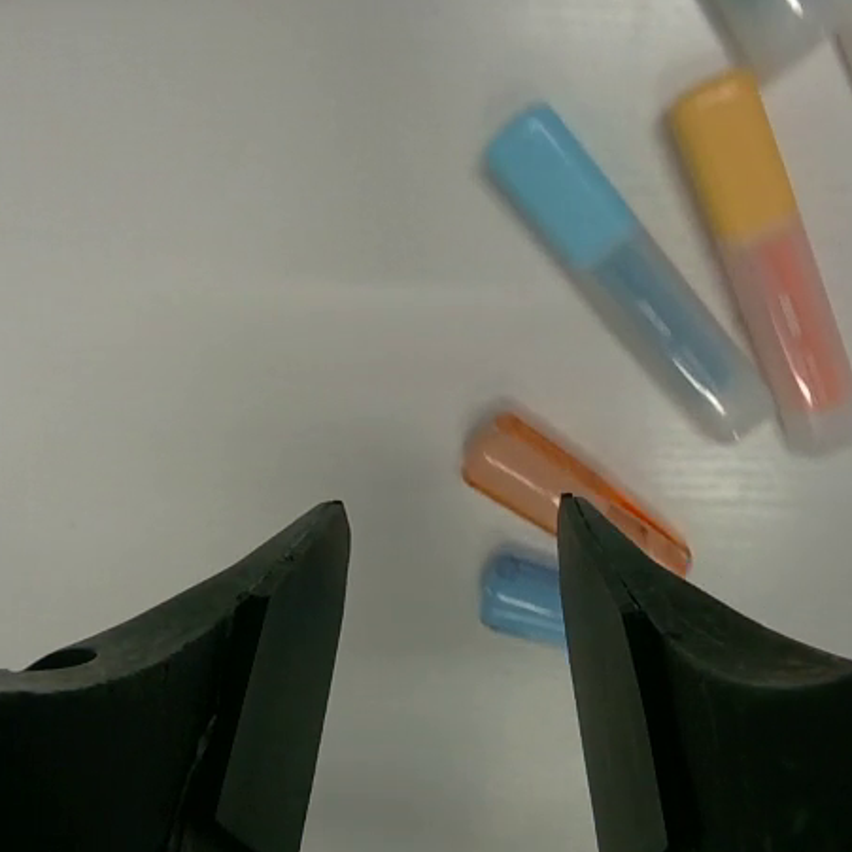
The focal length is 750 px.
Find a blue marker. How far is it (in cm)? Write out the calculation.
Position in the image: (539, 165)
Opposite edges: (508, 126), (747, 430)
Span in pixels = √((747 − 508)² + (430 − 126)²) = 387 px
True span ≈ 11.7 cm
Distance from the camera = focal length × true span / span in pixels = 750 × 11.7 / 387 = 22.7 cm
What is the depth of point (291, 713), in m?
0.102
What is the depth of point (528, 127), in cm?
20.8
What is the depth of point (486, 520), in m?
0.264
